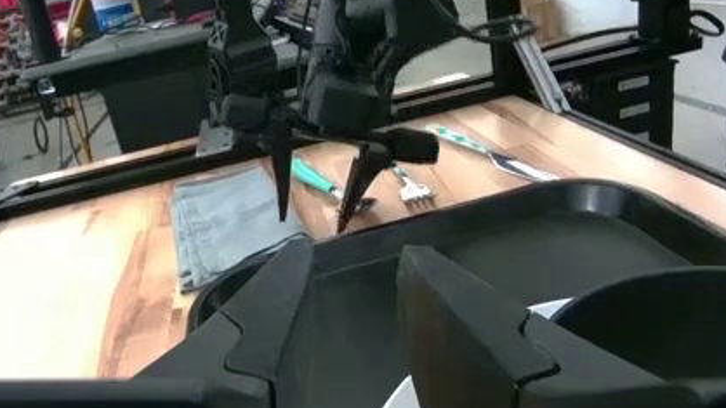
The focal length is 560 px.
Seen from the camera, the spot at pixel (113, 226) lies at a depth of 59.8 centimeters.
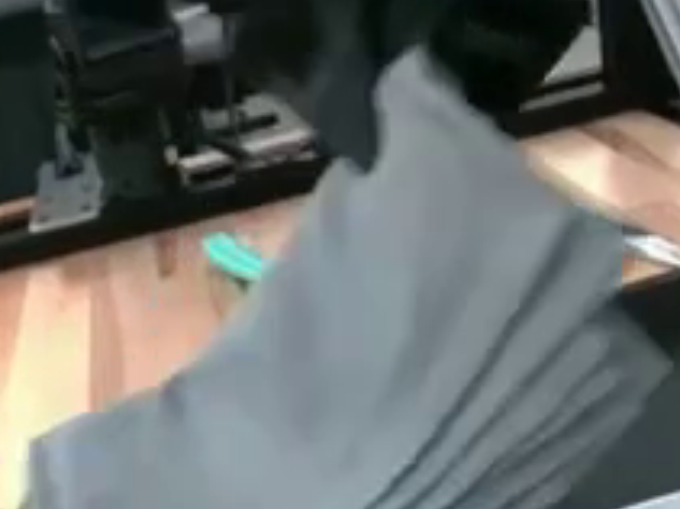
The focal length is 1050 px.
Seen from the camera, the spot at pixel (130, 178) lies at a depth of 71.6 centimeters.
